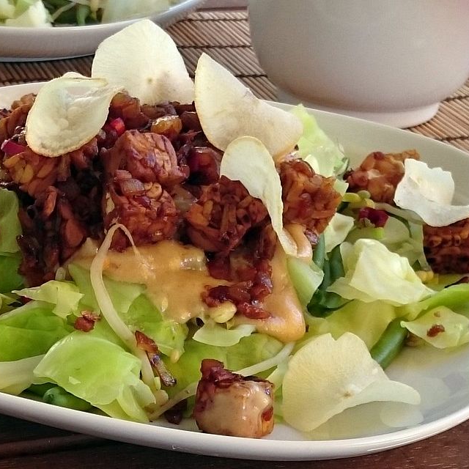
Could you estimate how far the green bean at pixel x=322, y=293 is from the camera? Use cm. 40.6 centimeters
Distance between the green bean at pixel x=322, y=293 and the creamy beige sauce at pixel x=190, y=279 please
Use cm. 5.3 centimeters
Work out how far the lettuce leaf at pixel x=4, y=337 is from the white cracker chip at pixel x=239, y=111. Use cm. 11.7 centimeters
The point at x=206, y=305 to the point at x=448, y=370, how far? Use cm. 8.5 centimeters
Compute the depth of the lettuce leaf at pixel x=4, y=337 in camera coordinates. Use cm. 37.5 centimeters
Say the depth of the creamy beige sauce at pixel x=190, y=279. Use cm. 38.7 centimeters
What's the range from the camera to the white cracker chip at pixel x=239, y=111? Use cm. 39.8 centimeters
